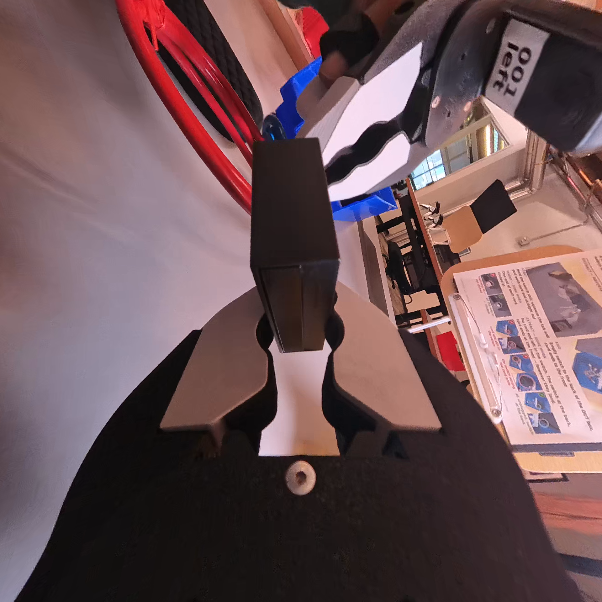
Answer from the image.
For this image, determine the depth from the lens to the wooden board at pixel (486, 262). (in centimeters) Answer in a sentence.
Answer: The camera is separated from the wooden board at pixel (486, 262) by 47.1 cm.
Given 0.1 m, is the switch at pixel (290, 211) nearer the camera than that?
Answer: yes
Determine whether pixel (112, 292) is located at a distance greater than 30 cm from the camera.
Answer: no
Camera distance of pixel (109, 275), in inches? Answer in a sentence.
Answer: Along the camera's viewing axis, pixel (109, 275) is 5.6 in out.
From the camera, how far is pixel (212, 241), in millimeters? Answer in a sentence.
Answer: Looking through the camera, pixel (212, 241) is about 215 mm away.
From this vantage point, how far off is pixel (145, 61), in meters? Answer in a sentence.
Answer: In this image, the depth of pixel (145, 61) is roughly 0.098 m.
